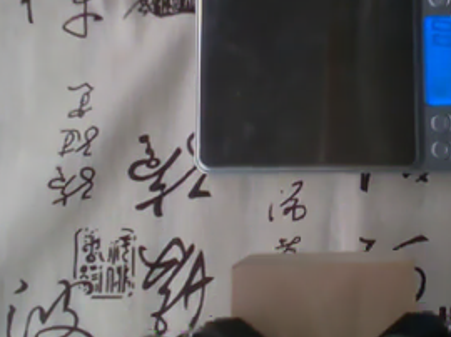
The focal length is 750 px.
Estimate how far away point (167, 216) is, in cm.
34.7
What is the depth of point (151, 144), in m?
0.350
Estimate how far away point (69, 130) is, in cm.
35.0
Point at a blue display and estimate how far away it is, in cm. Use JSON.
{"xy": [438, 25], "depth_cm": 35.0}
